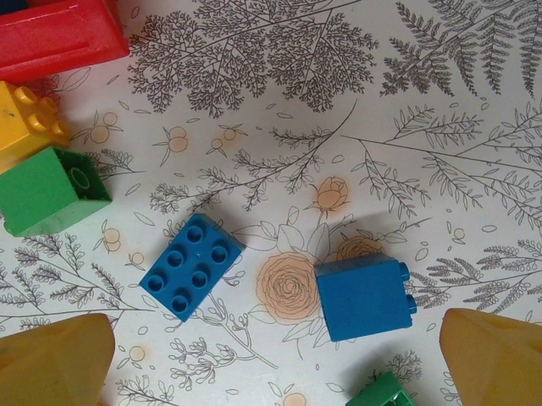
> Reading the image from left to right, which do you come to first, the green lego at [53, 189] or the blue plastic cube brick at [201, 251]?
the green lego
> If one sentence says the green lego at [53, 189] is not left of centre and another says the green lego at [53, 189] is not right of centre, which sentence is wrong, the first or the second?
the first
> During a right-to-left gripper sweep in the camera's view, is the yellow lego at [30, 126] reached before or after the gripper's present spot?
after
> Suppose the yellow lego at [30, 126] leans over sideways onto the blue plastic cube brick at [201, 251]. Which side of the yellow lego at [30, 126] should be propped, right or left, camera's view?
right
